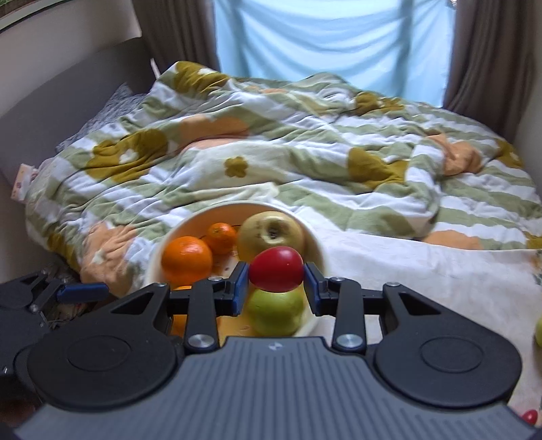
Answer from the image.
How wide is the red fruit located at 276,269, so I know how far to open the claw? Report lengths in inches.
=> 1.2 inches
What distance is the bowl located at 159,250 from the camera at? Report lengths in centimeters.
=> 27.0 centimeters
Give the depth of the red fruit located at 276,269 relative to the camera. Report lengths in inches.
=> 5.1 inches
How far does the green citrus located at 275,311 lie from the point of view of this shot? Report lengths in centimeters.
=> 19.8 centimeters
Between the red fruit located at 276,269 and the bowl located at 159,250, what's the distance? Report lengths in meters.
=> 0.195 meters
